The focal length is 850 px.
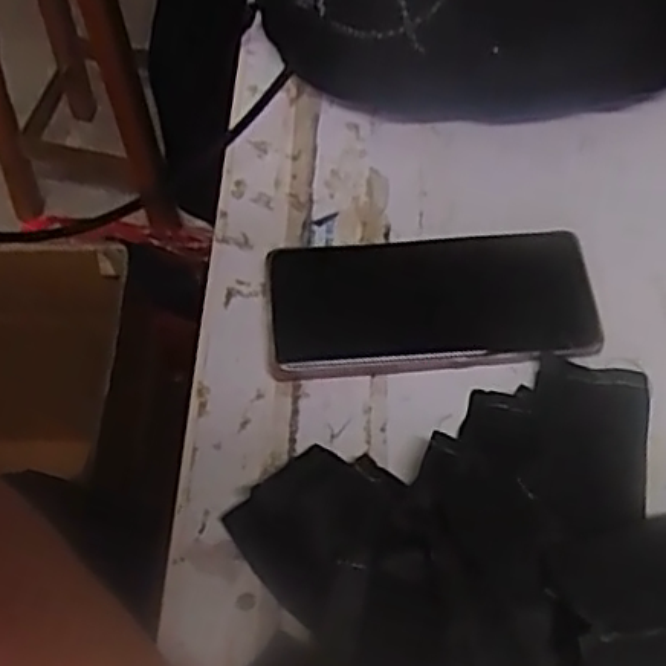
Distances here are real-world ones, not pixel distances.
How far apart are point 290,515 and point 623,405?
0.568 ft

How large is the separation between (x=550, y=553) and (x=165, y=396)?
0.934 metres

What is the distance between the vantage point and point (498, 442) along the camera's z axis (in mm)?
384

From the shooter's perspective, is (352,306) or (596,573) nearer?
(596,573)

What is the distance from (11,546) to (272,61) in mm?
381

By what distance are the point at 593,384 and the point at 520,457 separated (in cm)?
6.7

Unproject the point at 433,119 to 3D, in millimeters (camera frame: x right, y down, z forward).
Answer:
(60, -123, 543)

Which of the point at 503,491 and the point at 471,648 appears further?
the point at 503,491

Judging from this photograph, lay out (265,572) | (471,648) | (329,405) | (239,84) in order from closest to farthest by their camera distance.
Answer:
(471,648) → (265,572) → (329,405) → (239,84)

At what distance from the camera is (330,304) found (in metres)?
0.435

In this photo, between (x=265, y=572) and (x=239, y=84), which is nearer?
(x=265, y=572)

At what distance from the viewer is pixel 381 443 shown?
403 mm

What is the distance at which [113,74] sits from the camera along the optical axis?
4.102 ft

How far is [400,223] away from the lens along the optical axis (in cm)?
48.4

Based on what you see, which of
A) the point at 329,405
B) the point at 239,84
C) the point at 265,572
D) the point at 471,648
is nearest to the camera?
the point at 471,648

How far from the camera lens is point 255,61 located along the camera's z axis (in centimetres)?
55.5

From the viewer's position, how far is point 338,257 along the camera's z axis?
0.454m

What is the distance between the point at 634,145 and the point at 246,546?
1.045ft

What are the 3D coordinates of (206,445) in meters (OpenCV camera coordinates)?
(-0.060, 0.054, 0.402)

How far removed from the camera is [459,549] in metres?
0.337

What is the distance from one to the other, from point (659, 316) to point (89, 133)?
149.3 centimetres

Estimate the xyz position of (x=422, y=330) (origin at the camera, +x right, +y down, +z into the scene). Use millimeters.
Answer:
(44, 1, 427)

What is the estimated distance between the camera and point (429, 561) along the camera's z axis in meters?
0.334
